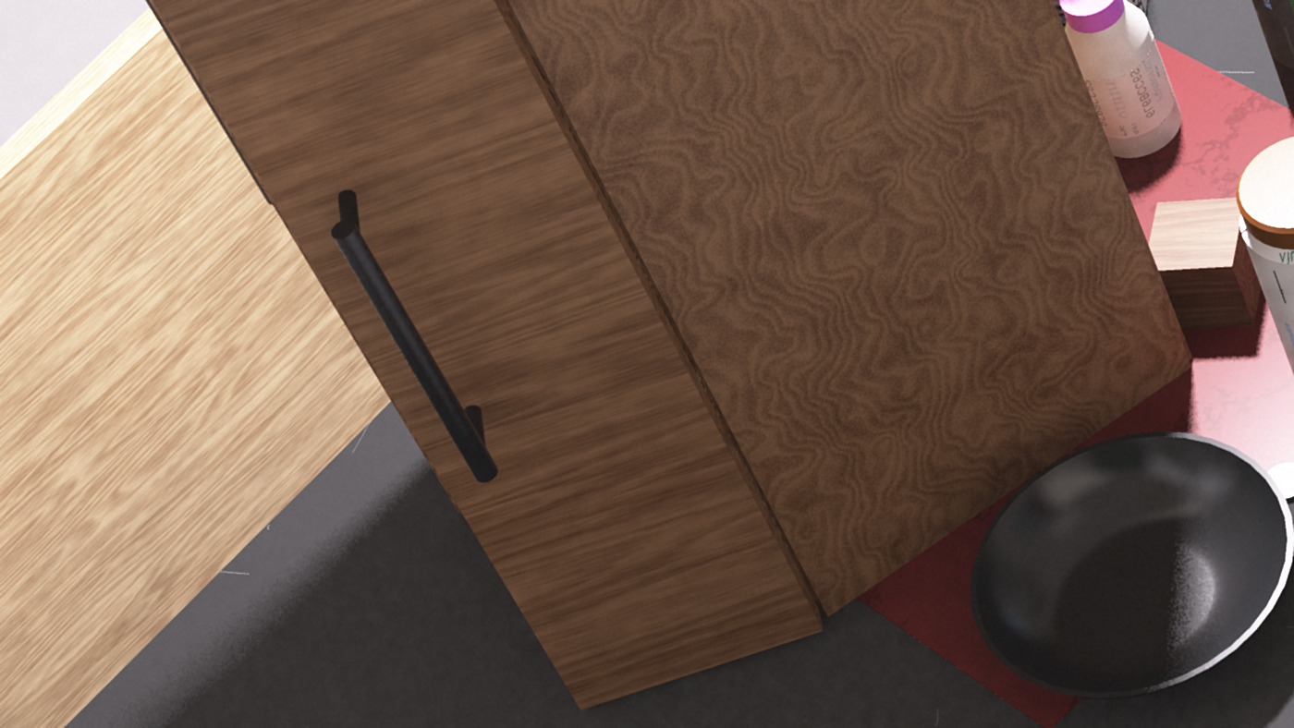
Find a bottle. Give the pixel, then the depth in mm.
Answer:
(1123, 75), 2142 mm

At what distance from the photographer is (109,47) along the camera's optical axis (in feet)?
7.675

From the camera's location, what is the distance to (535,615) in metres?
2.014

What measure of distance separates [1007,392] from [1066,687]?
0.519ft

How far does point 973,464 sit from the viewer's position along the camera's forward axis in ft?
6.707

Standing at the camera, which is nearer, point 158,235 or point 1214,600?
point 1214,600

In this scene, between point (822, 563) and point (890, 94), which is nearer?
point (890, 94)

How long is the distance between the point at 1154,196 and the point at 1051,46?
264 millimetres

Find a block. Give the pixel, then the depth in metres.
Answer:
(1205, 262), 2.059 metres

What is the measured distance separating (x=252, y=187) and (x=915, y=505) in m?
0.547

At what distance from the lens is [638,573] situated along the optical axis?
200.2 cm

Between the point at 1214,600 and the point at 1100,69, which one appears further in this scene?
the point at 1100,69

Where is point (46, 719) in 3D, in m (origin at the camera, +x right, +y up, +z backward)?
(-0.348, -0.206, -2.470)

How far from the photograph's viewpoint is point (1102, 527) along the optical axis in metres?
2.023

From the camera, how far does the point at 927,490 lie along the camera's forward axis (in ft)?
6.690

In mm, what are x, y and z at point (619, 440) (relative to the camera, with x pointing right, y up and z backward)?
(-12, -35, -1936)

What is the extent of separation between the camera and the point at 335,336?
2.512 metres

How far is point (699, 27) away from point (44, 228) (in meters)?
0.631

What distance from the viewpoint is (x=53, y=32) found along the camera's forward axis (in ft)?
13.432
